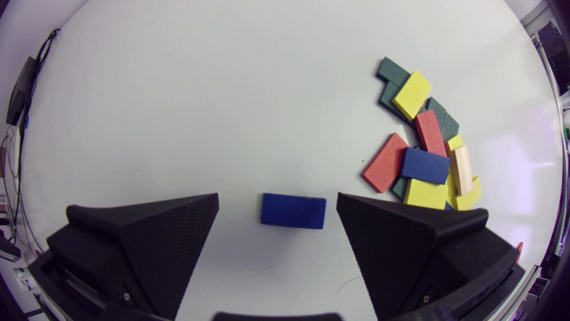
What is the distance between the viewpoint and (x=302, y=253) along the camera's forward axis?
0.128 metres

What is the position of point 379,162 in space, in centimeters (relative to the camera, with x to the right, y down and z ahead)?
(7.2, 1.2, 12.9)

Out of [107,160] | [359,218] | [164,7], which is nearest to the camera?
[359,218]

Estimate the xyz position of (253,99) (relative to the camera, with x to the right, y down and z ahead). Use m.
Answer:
(-0.017, -0.034, 0.145)

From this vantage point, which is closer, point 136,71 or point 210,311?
point 210,311

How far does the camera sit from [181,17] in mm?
163

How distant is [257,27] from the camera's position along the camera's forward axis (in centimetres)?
15.4

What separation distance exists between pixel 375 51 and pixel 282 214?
15.1 cm

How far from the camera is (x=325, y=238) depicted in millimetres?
128

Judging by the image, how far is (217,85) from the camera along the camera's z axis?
14.8cm

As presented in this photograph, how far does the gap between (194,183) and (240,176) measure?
0.036 m

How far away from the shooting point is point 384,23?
14.9cm

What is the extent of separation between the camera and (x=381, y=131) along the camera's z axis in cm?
13.6

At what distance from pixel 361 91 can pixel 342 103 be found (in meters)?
0.020

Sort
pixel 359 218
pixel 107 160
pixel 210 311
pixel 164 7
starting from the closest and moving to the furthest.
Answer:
pixel 359 218 → pixel 210 311 → pixel 107 160 → pixel 164 7

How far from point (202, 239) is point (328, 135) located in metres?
0.104

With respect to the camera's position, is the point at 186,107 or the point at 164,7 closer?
the point at 186,107

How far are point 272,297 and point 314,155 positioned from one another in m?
0.114

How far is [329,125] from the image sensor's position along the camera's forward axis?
13.9 cm

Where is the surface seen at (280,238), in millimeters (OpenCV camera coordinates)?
(3, 64, 130)

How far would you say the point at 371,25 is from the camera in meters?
0.150

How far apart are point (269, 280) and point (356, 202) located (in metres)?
0.093

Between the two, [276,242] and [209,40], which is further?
[209,40]
